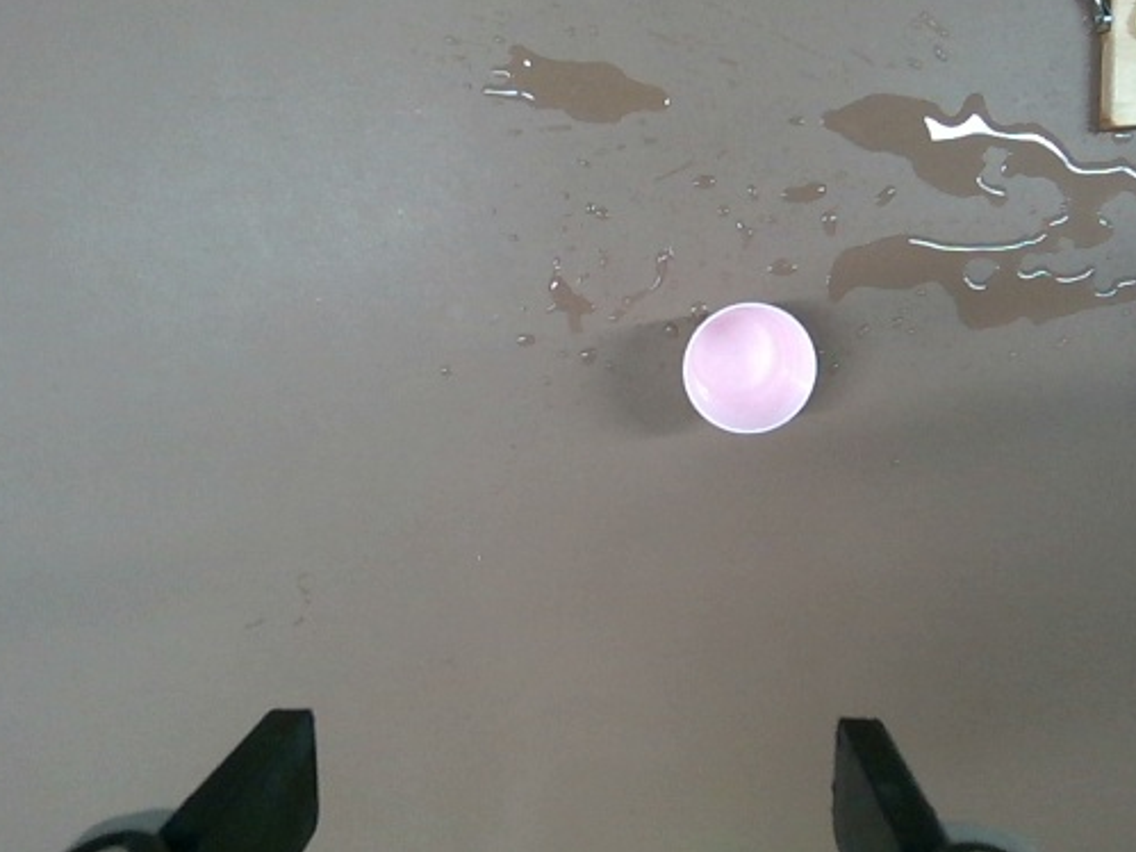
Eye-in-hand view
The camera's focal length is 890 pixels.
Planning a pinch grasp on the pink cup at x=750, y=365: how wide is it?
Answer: About 8.8cm.
